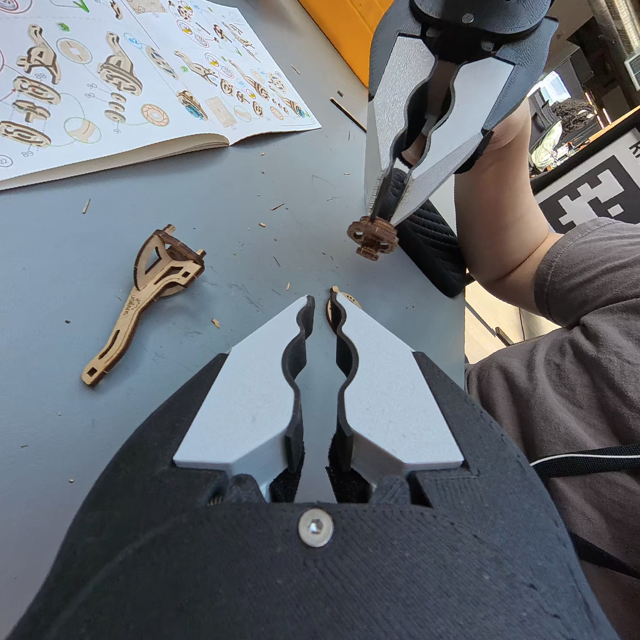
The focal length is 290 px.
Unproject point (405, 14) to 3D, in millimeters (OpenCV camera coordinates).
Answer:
(48, -171, 167)

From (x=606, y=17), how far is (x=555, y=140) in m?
4.22

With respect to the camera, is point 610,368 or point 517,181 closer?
point 610,368

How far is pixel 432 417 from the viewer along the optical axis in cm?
7.3

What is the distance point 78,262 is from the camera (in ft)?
0.47

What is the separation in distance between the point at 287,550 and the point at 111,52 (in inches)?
10.32

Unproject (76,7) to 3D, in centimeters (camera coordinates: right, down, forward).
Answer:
(-13.9, -17.8, 17.3)

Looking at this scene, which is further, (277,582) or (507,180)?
(507,180)

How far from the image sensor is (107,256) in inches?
5.95

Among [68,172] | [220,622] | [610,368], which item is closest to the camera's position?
[220,622]

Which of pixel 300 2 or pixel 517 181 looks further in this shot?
pixel 300 2

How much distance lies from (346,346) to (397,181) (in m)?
0.35

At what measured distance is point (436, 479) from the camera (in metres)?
0.06

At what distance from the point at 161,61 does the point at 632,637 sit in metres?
0.47

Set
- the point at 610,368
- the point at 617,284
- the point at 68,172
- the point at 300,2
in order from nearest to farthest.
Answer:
the point at 68,172 < the point at 610,368 < the point at 617,284 < the point at 300,2

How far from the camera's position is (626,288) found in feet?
0.91

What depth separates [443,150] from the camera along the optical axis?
0.15 m

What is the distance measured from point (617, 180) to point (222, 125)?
2.679 ft

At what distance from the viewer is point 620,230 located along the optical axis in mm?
313

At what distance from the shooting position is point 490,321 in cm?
244.9

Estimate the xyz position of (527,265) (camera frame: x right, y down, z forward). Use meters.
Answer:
(0.259, -0.067, 0.360)

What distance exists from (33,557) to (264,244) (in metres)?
0.19

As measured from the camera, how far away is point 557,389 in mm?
271
